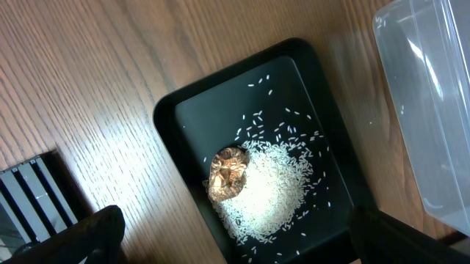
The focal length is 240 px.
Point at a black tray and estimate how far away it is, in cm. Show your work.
Location: (198, 113)
Opposite edges: (198, 206), (348, 137)
Size in pixels = √((348 - 198)² + (206 - 137)²) = 165 px
Real size ≈ 19.4 cm
Depth = focal length · real size / size in pixels = 240 · 19.4 / 165 = 28.2 cm
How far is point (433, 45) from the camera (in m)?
0.226
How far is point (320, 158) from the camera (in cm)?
30.8
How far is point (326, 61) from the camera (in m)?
0.299
